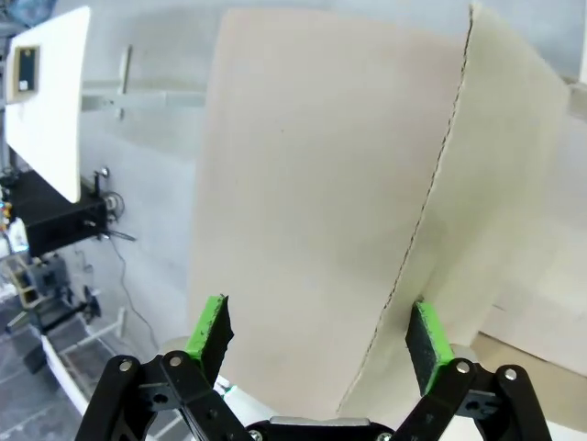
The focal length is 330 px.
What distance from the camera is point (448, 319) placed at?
15.6 cm

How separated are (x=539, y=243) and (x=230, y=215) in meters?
0.37

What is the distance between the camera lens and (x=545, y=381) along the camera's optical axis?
25.1 centimetres

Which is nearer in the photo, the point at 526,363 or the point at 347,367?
the point at 526,363

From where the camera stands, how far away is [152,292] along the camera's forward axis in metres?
2.23

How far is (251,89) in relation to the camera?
377mm

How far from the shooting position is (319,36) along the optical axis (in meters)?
0.32

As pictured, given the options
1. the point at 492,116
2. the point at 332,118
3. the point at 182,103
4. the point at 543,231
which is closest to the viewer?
the point at 492,116

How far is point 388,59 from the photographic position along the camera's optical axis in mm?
291

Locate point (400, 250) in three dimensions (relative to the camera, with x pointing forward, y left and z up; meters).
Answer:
(0.339, -0.113, -0.026)

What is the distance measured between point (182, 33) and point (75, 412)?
343.5cm

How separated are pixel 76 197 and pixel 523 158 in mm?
1062

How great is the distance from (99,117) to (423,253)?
262.8 cm

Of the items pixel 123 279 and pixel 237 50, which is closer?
pixel 237 50

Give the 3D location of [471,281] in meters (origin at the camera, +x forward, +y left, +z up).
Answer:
(0.150, -0.090, -0.028)

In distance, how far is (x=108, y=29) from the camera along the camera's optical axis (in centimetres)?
183.9

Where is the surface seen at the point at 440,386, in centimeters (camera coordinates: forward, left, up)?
(8.7, -4.5, -4.9)

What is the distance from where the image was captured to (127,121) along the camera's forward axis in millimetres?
1938

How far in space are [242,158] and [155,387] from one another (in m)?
0.34

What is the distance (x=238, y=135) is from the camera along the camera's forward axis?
0.41 metres

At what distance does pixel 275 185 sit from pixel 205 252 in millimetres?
170

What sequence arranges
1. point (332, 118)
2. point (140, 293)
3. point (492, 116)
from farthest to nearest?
point (140, 293) > point (332, 118) > point (492, 116)
